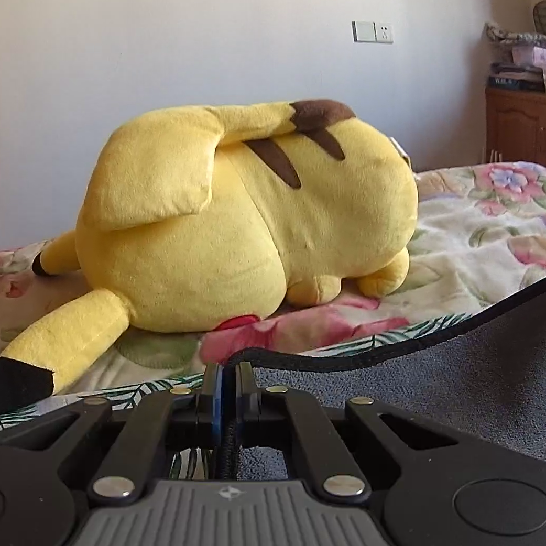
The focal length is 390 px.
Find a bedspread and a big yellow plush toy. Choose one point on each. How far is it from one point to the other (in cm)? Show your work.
Bedspread: pixel (497, 227), depth ≈ 50.0 cm
Big yellow plush toy: pixel (211, 215), depth ≈ 33.4 cm
Gap in the image plane ≈ 42.9 cm
Depth gap = 50.0 - 33.4 = 16.6 cm
Total distance = √(gap in the image plane² + depth gap²) = √(42.9² + 16.6²) = 46.0 cm
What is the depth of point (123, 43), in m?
1.042
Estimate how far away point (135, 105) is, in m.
1.146
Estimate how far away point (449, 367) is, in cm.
18.5
